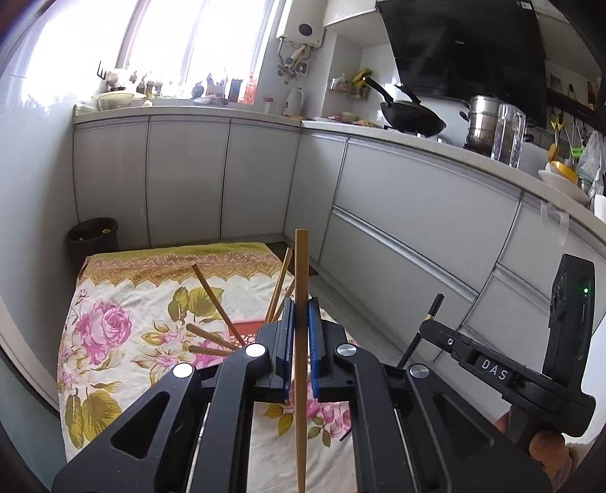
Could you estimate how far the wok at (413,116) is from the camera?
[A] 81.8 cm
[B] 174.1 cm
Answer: A
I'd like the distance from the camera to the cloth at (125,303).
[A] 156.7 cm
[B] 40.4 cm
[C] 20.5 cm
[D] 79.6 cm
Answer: B
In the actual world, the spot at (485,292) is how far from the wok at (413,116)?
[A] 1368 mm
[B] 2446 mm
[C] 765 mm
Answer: C
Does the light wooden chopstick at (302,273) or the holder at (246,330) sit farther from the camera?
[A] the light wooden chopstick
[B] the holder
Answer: B
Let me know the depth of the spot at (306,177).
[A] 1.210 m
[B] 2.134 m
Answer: A
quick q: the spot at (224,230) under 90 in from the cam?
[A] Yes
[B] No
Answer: A
